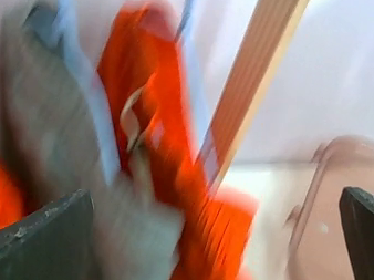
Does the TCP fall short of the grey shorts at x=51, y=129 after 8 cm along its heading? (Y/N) Y
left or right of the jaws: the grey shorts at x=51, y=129 left
